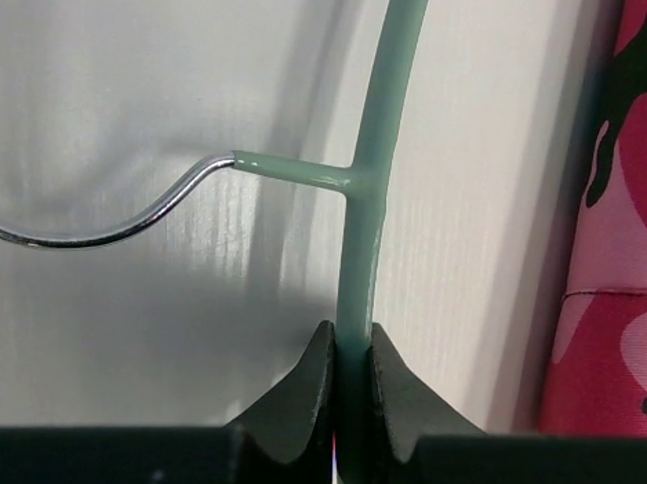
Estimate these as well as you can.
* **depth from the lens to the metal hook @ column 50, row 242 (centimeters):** 11.1
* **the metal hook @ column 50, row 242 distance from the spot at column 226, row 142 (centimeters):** 4.2
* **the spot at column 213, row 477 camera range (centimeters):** 3.3
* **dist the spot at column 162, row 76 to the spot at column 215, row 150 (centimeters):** 1.9
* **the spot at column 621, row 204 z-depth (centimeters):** 17.3
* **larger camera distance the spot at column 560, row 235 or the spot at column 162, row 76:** spot at column 560, row 235
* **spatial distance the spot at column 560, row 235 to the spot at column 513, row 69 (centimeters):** 6.6
